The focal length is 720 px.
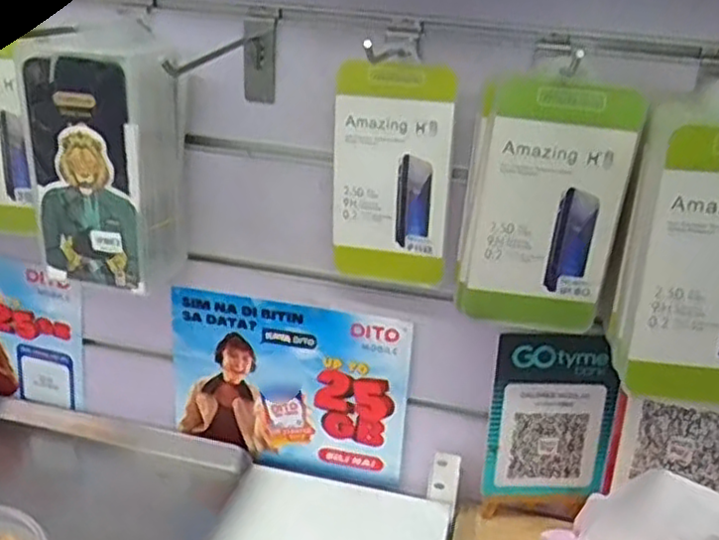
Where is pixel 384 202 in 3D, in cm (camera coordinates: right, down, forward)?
(1.9, -5.2, 55.7)

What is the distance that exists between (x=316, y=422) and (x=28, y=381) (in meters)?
0.30

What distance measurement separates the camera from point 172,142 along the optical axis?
1.839 ft

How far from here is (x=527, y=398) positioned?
0.58m

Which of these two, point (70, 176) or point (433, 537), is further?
point (433, 537)

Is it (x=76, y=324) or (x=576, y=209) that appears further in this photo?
(x=76, y=324)

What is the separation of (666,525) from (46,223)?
1.586 feet

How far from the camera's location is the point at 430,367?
2.011ft

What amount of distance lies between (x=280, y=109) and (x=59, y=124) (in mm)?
161

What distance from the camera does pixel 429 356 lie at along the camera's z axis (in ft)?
2.00

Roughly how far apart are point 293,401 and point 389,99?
0.28 m

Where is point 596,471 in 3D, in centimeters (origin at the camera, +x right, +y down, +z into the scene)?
(19.6, 16.6, 59.7)

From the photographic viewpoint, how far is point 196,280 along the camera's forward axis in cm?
64.0

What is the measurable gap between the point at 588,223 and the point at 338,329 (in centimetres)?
23.8

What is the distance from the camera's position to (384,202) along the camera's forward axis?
557 mm

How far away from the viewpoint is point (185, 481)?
675 millimetres

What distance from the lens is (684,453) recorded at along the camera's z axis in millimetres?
557

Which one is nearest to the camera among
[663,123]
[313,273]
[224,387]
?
[663,123]

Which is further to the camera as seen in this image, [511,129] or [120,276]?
[120,276]

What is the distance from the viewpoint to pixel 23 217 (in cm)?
60.2

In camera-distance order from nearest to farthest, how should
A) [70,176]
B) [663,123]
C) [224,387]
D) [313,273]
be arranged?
1. [663,123]
2. [70,176]
3. [313,273]
4. [224,387]

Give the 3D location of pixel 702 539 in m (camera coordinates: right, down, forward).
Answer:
(0.215, 0.169, 0.454)

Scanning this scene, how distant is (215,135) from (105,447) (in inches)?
13.24
